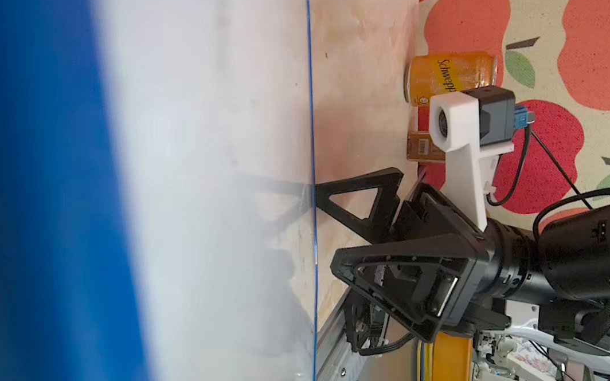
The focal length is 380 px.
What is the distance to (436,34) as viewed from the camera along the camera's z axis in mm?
649

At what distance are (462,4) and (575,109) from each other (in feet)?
0.766

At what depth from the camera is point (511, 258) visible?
276mm

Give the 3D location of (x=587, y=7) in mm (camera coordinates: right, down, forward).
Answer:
(400, -241, 543)

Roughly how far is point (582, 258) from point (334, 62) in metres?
0.230

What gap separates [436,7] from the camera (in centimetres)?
63.5

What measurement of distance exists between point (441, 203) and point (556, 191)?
0.478 metres

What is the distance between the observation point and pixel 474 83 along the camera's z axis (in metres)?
0.494

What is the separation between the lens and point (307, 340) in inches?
12.83

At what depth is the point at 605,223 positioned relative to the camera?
23.7 centimetres

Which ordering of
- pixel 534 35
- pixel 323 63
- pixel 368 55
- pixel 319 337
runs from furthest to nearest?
pixel 534 35 > pixel 368 55 > pixel 319 337 > pixel 323 63

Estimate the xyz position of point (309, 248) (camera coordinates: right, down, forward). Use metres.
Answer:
(0.004, 0.046, 0.314)

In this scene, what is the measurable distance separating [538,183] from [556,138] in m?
0.075

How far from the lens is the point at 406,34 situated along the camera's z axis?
1.736ft

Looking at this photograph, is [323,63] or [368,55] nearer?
[323,63]

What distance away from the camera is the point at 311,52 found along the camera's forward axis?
289 mm

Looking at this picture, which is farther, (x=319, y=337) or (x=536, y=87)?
(x=536, y=87)

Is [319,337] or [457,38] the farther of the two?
[457,38]

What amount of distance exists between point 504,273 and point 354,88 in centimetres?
20.6

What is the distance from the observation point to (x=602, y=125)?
1.888 ft

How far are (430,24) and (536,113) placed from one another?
220mm

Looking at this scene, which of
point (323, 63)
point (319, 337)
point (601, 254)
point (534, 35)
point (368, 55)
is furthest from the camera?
point (534, 35)

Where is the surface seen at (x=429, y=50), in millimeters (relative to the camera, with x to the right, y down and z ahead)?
(212, -220, 662)
